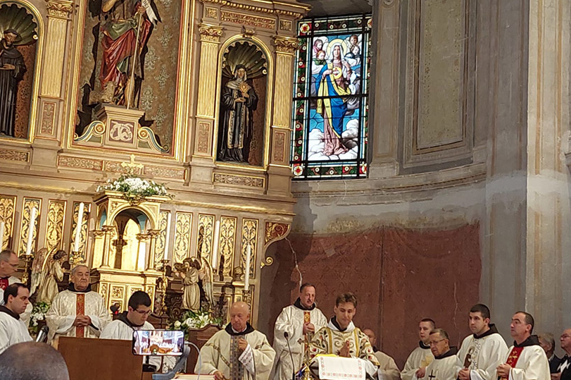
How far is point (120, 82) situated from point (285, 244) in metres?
3.35

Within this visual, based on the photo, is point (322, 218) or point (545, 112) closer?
point (545, 112)

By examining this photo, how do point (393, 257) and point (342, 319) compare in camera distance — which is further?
point (393, 257)

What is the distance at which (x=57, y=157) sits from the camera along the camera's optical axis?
12.7 metres

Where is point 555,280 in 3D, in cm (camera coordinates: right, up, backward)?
(315, -105, -1124)

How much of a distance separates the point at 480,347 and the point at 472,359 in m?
0.16

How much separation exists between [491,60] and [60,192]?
5833 millimetres

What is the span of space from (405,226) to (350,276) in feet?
3.56

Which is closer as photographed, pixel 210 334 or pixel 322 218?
pixel 210 334

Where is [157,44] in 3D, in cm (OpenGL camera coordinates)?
(-183, 208, -1390)

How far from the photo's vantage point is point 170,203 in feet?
42.5

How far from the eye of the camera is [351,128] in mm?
15012

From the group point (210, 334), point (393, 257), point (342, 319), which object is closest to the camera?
point (342, 319)

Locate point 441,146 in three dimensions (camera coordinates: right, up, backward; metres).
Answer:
(2.17, 0.60, -13.47)

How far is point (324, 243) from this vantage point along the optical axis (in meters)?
14.2

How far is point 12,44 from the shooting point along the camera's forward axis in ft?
42.6

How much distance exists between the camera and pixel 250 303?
42.4 ft

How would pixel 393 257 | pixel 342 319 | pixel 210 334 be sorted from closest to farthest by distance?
pixel 342 319 < pixel 210 334 < pixel 393 257

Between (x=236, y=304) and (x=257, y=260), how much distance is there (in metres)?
3.77

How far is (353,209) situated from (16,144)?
4.82m

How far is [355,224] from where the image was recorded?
14136 mm

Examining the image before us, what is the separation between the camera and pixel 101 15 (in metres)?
13.7

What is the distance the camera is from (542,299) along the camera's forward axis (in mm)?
11140
